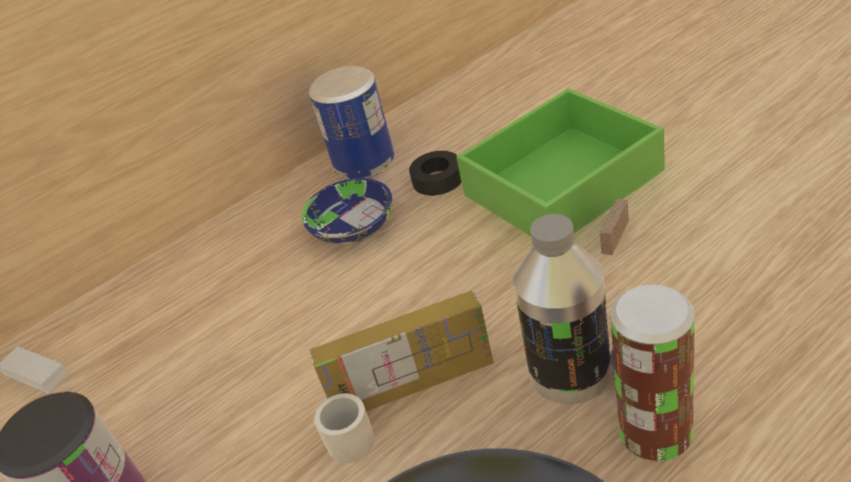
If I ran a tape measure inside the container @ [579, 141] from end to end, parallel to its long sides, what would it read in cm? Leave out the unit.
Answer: 15.0
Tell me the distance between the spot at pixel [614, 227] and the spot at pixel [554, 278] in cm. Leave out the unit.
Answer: 20.3
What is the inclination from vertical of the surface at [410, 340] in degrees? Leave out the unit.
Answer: 0
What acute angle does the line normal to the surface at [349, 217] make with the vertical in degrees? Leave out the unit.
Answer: 0
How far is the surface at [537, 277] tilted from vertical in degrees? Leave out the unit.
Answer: 33
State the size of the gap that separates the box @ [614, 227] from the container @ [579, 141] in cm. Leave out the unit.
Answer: 1.8
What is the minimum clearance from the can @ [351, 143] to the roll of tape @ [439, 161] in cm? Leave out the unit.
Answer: 3.8
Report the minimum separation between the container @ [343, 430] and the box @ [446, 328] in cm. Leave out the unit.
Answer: 0.5
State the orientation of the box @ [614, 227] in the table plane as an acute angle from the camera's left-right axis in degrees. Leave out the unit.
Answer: 63
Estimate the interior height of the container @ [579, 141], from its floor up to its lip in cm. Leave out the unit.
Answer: 4.6
